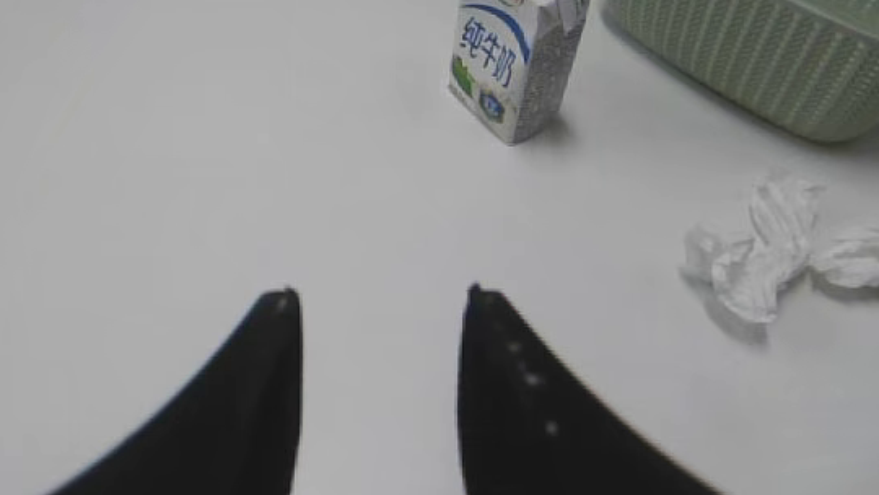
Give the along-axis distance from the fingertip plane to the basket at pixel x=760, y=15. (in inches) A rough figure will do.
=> Roughly 14 in ahead of the tips.
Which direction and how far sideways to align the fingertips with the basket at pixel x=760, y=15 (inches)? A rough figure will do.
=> 9 in right, roughly.
